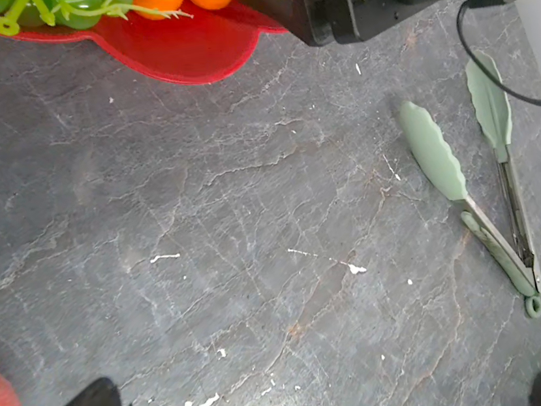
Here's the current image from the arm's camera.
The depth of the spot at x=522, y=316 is 40.9 centimetres.
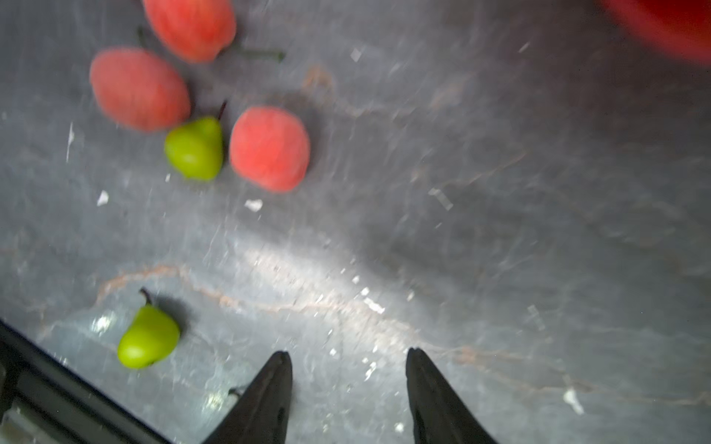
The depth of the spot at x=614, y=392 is 14.1 centimetres.
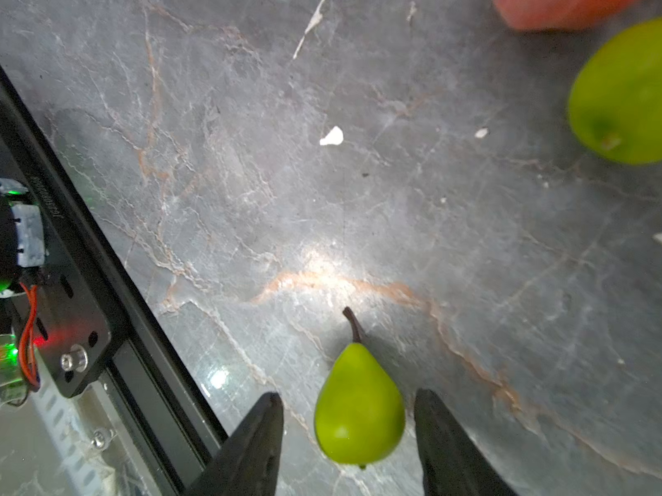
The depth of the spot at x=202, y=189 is 14.5 centimetres.
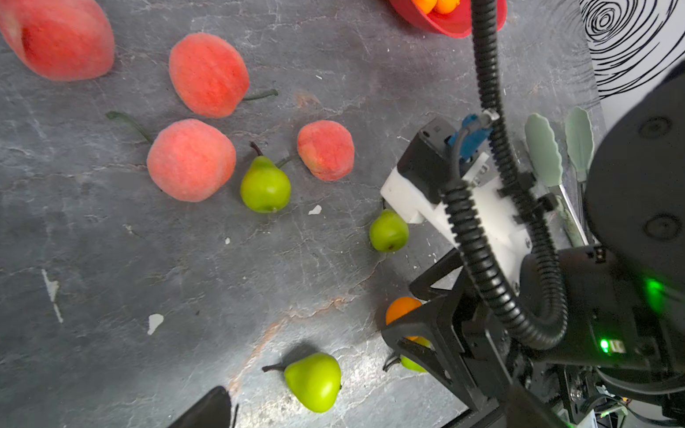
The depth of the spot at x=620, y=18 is 55.9 centimetres.
